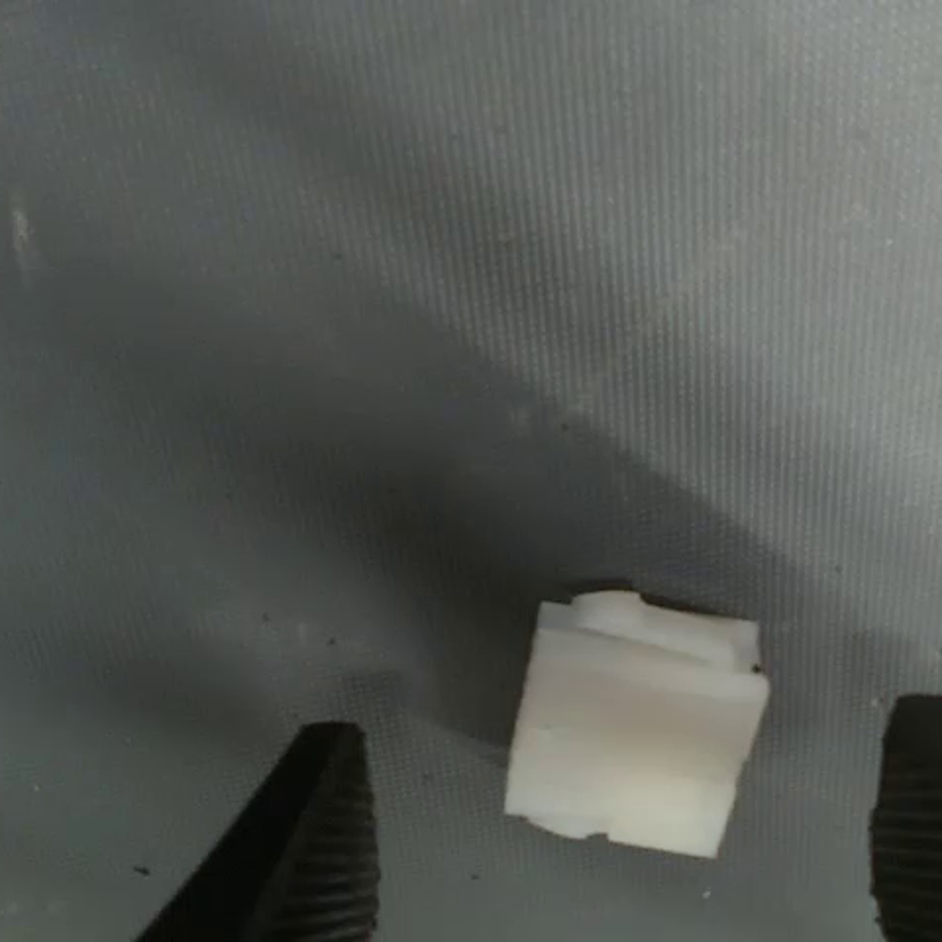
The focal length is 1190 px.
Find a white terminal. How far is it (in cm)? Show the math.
Position in the image: (644, 697)
Edge pixels: (523, 699), (750, 745)
Size in the image = √((750 - 523)² + (745 - 699)²) = 232 px
Actual size ≈ 2.5 cm
Distance = focal length · actual size / size in the image = 1190 · 2.5 / 232 = 12.8 cm
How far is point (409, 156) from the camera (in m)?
0.107
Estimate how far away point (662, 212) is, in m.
0.110
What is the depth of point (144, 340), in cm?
11.5
